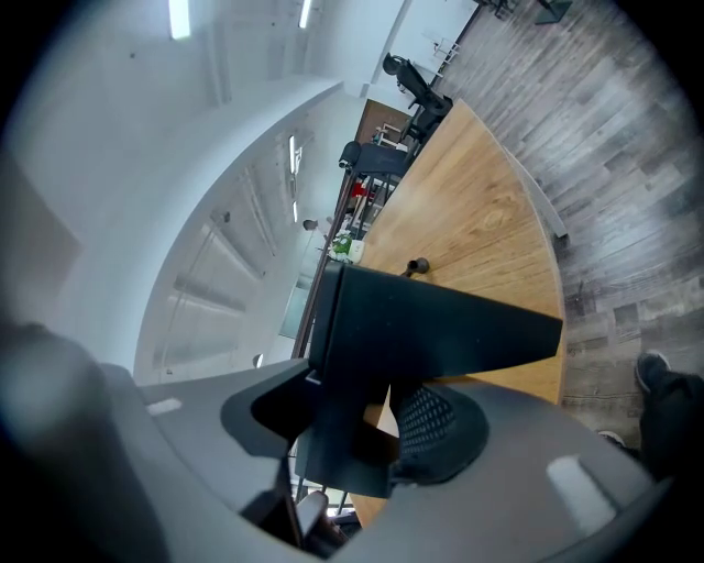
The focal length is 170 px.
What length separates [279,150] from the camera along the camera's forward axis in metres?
3.69

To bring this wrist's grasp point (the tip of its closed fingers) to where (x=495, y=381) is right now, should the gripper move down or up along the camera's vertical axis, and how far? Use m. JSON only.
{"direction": "down", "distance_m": 0.042}

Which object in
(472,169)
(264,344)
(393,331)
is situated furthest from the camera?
(264,344)

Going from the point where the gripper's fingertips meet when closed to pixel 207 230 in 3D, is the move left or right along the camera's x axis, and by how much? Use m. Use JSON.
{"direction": "left", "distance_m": 2.983}

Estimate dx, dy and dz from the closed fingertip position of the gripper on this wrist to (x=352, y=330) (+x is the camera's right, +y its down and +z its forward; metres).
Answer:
(0.007, -0.033, -0.043)

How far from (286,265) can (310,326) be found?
5844mm

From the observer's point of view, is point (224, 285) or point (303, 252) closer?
point (224, 285)

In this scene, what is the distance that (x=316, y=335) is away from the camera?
0.215 ft

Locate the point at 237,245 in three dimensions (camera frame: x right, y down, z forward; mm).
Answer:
(-3216, -968, 4028)

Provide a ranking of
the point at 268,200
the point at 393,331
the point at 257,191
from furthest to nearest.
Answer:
the point at 268,200 → the point at 257,191 → the point at 393,331

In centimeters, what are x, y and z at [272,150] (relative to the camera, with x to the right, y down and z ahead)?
(-213.3, -344.8, 347.6)

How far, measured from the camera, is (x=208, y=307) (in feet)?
11.49

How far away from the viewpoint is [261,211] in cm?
429.8

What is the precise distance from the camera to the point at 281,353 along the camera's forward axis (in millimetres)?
5611

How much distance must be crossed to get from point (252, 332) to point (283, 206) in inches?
186.59

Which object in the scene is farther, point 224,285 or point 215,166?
point 224,285

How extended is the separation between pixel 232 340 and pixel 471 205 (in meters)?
6.86

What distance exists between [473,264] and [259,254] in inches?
250.61

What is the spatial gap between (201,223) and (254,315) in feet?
17.48

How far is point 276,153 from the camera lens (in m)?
3.73

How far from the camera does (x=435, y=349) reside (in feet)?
0.21

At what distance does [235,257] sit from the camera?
4.13 metres

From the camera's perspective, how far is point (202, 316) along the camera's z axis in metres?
3.32

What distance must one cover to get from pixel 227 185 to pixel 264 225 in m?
4.02

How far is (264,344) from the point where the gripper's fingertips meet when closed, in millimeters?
6579

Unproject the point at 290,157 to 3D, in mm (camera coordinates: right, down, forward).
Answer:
(-1679, -3322, 3751)

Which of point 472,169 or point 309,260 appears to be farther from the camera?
point 309,260
